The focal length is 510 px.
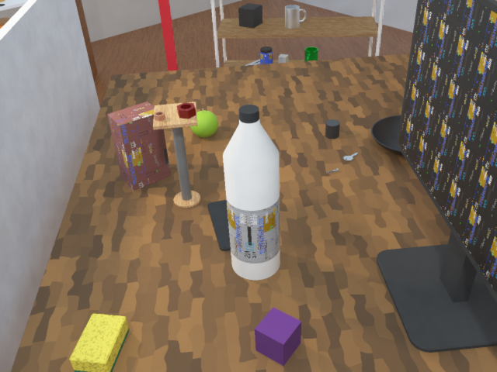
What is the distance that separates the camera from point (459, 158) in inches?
29.16

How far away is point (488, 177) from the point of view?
0.67 metres

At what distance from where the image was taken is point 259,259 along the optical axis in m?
0.87

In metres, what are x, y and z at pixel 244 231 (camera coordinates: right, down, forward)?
(-0.007, 0.074, 0.840)

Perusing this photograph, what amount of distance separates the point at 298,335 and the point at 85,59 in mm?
1207

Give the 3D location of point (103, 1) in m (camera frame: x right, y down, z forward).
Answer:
(-1.097, -1.402, 3.886)

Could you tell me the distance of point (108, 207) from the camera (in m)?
1.09

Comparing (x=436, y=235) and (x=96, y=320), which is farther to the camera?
(x=436, y=235)

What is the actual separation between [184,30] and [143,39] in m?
0.34

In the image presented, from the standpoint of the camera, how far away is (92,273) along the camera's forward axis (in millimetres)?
930

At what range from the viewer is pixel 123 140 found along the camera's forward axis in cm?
106.5

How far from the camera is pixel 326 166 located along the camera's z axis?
1.19 meters

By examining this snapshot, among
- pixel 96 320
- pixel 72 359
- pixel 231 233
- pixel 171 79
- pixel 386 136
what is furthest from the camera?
pixel 171 79

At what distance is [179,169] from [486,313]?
0.61 m

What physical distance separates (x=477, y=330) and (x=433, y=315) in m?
0.07

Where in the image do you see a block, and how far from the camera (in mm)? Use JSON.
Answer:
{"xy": [278, 335], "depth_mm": 740}

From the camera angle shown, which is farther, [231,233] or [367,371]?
[231,233]

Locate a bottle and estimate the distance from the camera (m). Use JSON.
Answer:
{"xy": [252, 198], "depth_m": 0.796}

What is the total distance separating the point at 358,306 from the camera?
0.84 m
